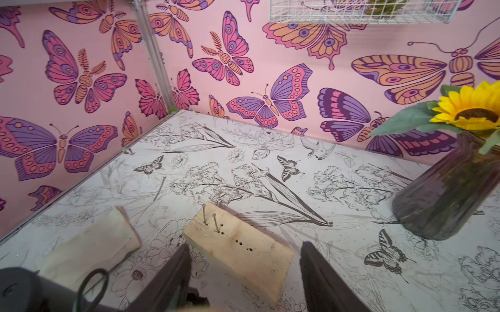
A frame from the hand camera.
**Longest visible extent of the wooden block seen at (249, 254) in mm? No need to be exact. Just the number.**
199

